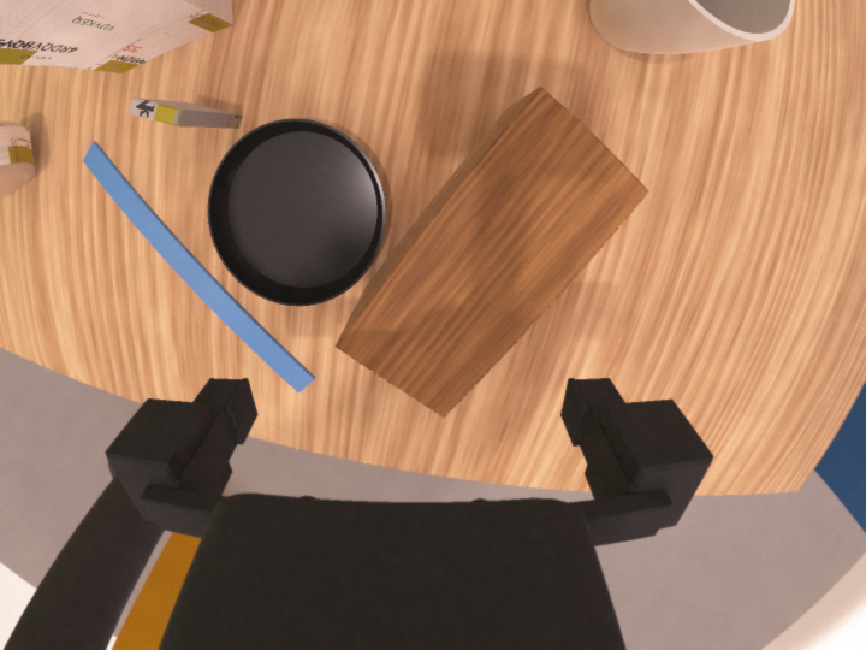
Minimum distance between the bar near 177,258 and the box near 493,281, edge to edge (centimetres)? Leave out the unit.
6.1
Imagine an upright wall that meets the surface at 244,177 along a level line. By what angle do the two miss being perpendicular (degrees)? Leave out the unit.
0
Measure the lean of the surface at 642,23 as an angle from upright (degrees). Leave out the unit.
5
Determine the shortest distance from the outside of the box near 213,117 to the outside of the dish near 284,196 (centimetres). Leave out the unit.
1.0
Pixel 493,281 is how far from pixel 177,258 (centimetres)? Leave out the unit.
17.8
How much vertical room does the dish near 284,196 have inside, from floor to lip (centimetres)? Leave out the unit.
1.2
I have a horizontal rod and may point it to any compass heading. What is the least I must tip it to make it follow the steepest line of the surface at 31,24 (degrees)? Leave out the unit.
90
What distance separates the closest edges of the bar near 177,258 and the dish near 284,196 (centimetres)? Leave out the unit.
2.2
